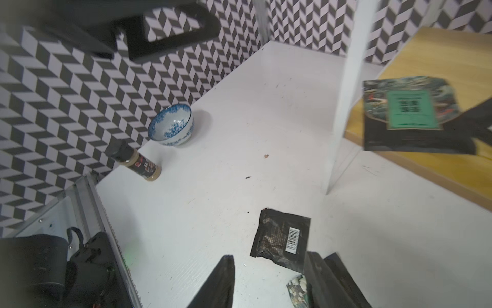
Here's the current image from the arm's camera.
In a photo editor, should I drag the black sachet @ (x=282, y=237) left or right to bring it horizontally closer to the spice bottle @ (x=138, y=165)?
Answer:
left
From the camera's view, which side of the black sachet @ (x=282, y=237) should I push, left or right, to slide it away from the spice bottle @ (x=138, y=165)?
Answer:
left
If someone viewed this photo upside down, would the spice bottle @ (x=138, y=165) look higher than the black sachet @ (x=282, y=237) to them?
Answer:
no
